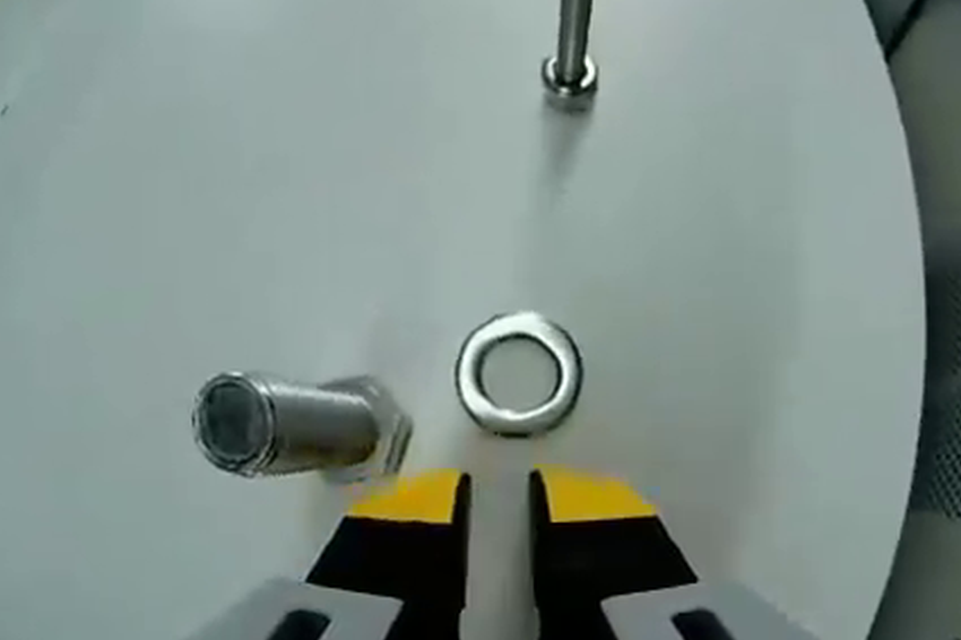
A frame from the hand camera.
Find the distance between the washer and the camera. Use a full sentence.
Measured from the camera, the washer is 0.140 metres away.
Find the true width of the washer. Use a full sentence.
A grasp on the washer requires a jaw opening of about 0.036 metres.
